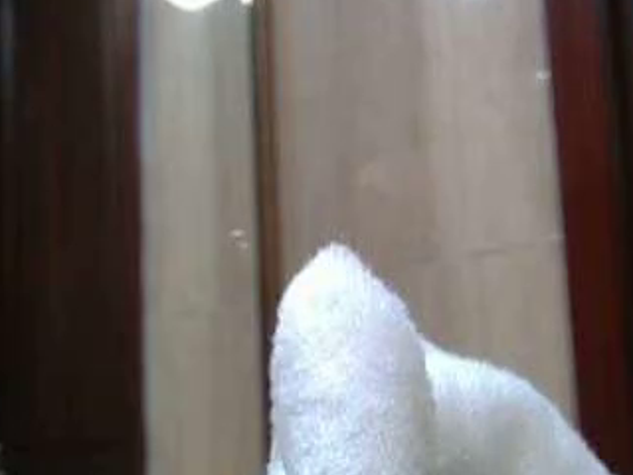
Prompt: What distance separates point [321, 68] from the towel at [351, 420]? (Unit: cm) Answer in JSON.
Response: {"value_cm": 93.7}

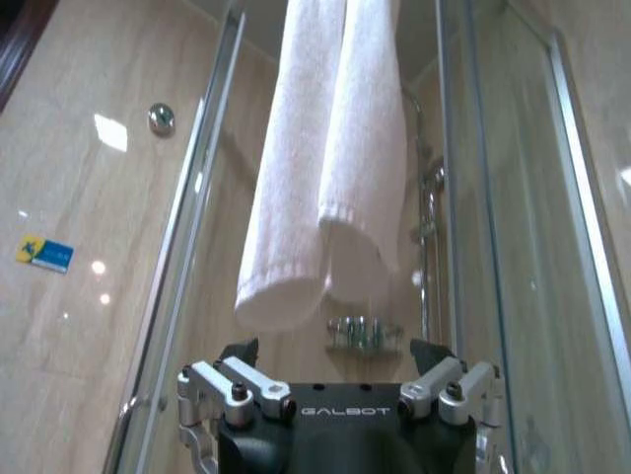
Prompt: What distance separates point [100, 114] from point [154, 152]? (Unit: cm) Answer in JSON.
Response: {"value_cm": 17.9}

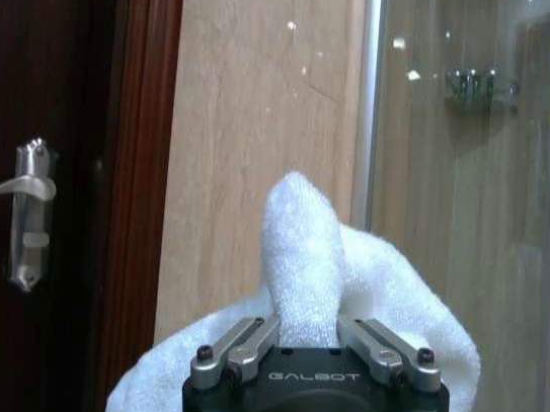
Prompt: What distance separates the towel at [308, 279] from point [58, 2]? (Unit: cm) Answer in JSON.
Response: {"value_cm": 46.0}

